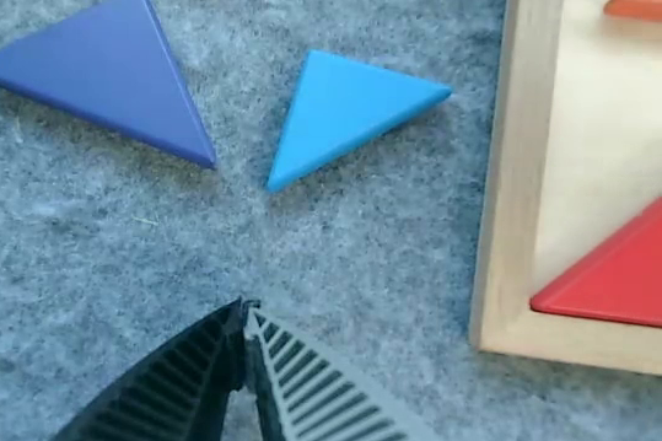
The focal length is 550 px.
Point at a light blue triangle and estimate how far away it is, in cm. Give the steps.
Location: (343, 107)
Opposite edges: (312, 50), (361, 144)
Span in the image = √((361 − 312)² + (144 − 50)²) = 106 px
True span ≈ 2.4 cm
Distance from the camera = focal length × true span ÷ span in the image = 550 × 2.4 ÷ 106 = 12.5 cm
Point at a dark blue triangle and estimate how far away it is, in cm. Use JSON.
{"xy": [103, 70], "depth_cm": 13.0}
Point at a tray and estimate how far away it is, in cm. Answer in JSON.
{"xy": [502, 187], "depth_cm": 12.3}
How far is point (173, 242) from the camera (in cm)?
13.6
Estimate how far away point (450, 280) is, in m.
0.13
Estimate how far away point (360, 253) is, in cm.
13.2
